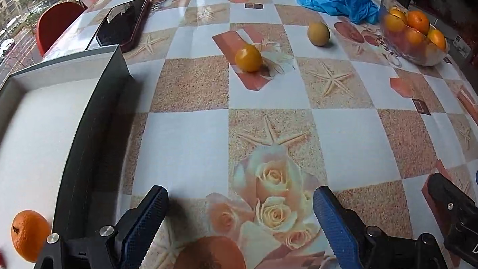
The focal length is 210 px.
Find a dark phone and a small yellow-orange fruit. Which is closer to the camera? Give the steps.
Dark phone: pixel (122, 23), depth ≈ 22.9 cm
Small yellow-orange fruit: pixel (248, 57), depth ≈ 16.3 cm
Compare the depths: 16.3 < 22.9
Closer: small yellow-orange fruit
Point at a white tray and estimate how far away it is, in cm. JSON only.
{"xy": [100, 86], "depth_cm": 12.8}
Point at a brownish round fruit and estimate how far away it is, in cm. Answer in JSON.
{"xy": [318, 33], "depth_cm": 18.9}
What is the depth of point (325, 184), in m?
0.123
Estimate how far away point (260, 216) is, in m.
0.113
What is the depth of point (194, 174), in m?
0.127
